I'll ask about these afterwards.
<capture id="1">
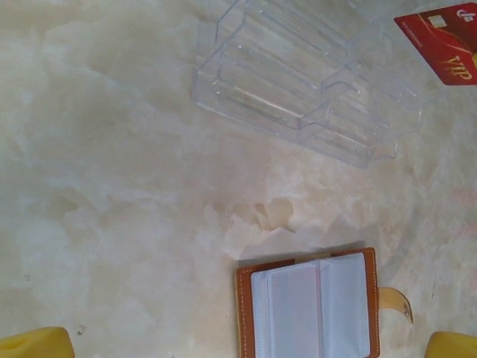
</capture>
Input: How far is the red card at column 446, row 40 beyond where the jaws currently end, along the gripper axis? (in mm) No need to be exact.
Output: 201
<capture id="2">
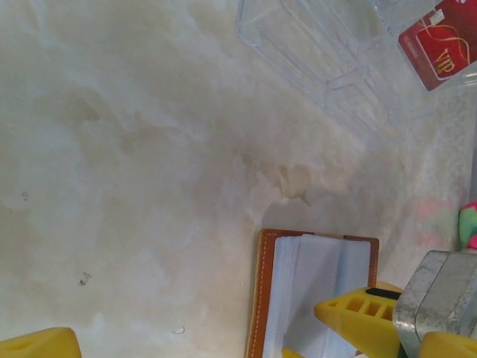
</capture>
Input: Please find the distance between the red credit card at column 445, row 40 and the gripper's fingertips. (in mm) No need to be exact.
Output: 284
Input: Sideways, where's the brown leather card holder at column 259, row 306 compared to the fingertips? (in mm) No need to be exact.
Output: right by 7
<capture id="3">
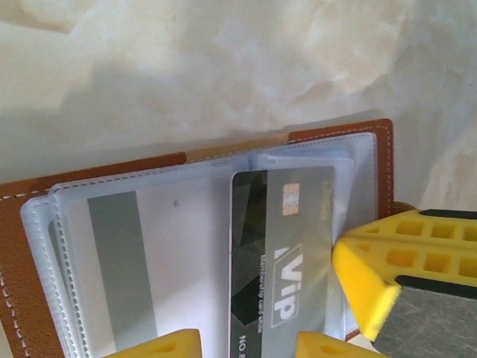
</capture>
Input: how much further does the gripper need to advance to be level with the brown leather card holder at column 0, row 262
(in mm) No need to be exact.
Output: 5
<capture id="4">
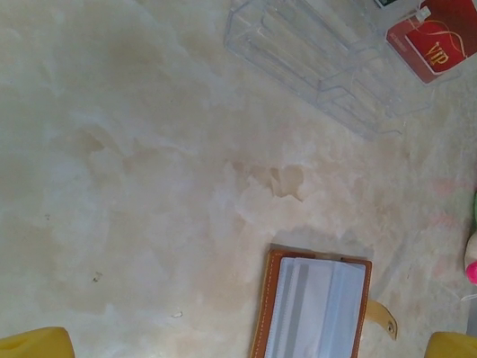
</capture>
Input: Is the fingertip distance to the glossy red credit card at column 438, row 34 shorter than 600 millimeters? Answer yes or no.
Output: yes
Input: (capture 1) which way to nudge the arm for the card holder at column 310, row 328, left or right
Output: right
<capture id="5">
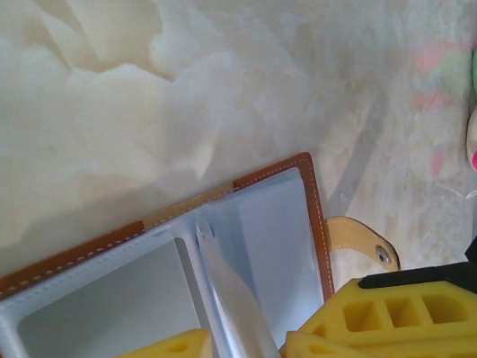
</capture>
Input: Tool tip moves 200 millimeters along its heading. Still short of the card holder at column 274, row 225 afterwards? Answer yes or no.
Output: no
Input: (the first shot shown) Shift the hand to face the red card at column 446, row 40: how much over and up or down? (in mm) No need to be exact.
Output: right by 136, then up by 76
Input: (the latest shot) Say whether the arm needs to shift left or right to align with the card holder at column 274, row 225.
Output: right
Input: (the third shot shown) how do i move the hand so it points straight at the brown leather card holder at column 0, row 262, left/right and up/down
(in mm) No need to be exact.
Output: left by 63, then up by 23
